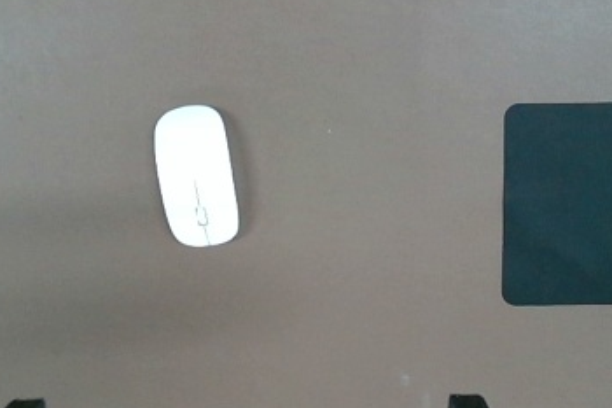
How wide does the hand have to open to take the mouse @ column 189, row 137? Probably around 5.8 centimeters.
